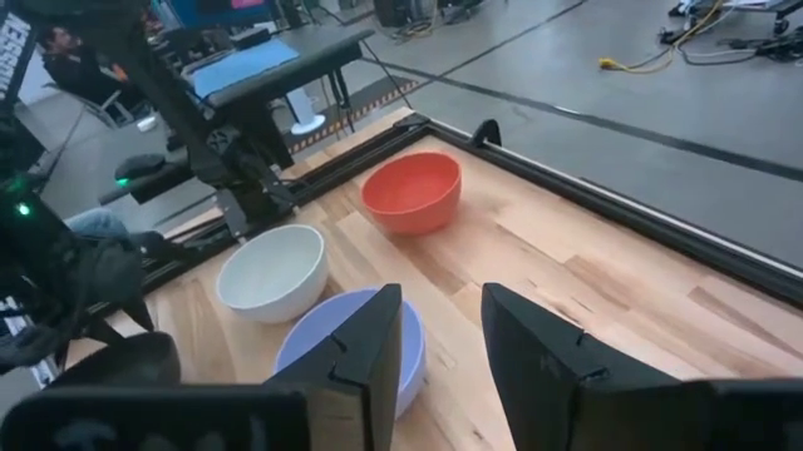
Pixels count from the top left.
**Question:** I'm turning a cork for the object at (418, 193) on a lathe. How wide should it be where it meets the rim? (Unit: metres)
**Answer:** 0.146 meters.

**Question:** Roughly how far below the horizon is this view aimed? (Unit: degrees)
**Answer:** 38 degrees.

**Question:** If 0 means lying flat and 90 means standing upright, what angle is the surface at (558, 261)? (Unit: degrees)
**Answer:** 0 degrees.

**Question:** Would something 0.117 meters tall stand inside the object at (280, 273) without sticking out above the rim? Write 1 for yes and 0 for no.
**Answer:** 0

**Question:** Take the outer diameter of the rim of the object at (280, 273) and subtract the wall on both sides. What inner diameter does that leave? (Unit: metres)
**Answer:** 0.139 meters.

